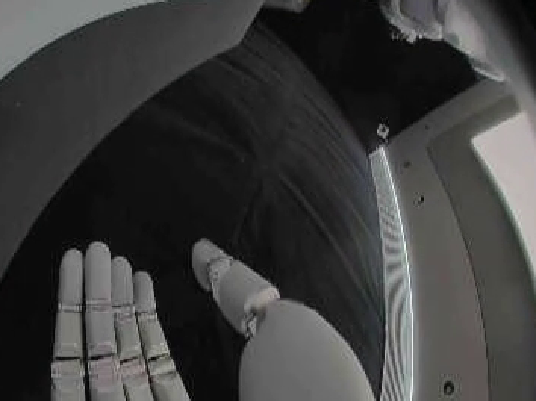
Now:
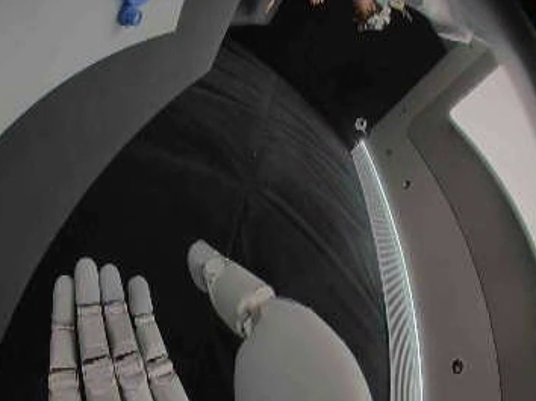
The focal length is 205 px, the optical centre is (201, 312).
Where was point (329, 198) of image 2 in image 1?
[342, 196]
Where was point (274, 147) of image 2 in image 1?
[293, 135]
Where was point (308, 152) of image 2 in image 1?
[326, 146]
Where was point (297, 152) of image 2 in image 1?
[315, 144]
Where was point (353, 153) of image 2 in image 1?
[371, 157]
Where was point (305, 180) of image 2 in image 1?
[320, 174]
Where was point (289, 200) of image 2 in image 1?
[303, 190]
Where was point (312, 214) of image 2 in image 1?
[324, 208]
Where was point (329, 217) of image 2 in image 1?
[340, 214]
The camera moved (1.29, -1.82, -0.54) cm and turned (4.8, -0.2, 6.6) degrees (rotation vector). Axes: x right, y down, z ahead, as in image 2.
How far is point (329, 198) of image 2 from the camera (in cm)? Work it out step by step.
Same point in image 1: (342, 196)
Lens distortion: too large to triangulate
Estimated depth ≈ 139.5 cm
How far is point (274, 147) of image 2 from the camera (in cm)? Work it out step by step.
Same point in image 1: (293, 135)
Lens distortion: too large to triangulate
Estimated depth ≈ 115.9 cm
